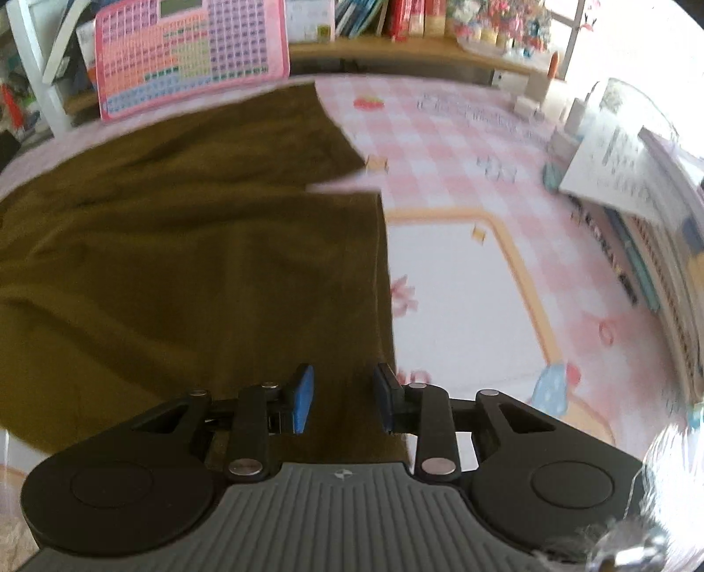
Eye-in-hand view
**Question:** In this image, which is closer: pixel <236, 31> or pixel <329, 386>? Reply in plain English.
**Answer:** Pretty sure it's pixel <329, 386>.

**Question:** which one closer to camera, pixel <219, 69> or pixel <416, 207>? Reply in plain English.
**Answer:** Pixel <416, 207> is closer to the camera.

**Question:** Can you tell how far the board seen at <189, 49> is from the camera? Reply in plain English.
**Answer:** 34 centimeters.

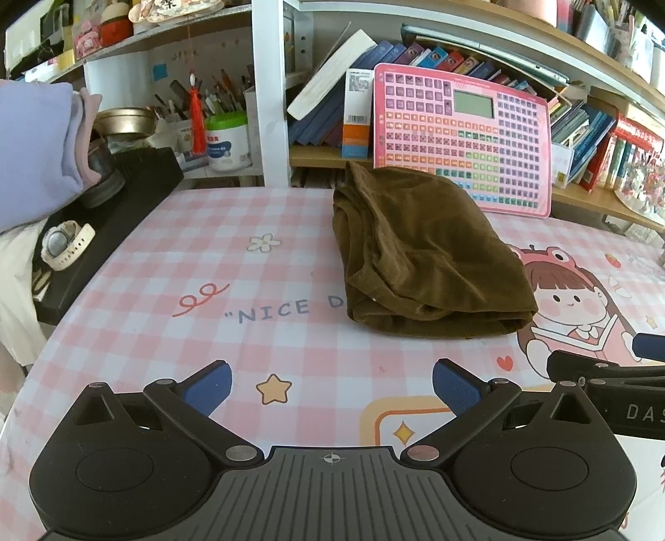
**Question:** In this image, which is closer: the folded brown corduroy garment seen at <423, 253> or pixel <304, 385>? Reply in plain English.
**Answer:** Pretty sure it's pixel <304, 385>.

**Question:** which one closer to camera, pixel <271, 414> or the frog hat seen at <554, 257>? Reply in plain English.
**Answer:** Pixel <271, 414> is closer to the camera.

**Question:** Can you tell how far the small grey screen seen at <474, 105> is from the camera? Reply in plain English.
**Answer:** 38 centimeters.

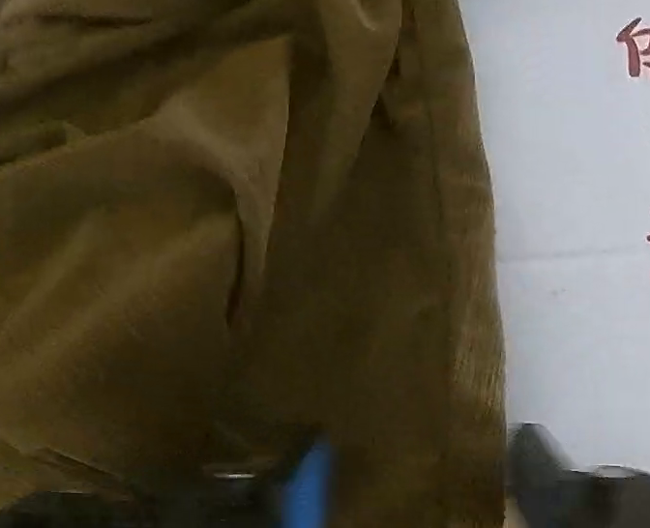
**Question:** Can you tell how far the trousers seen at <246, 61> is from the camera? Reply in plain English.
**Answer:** 19 centimeters.

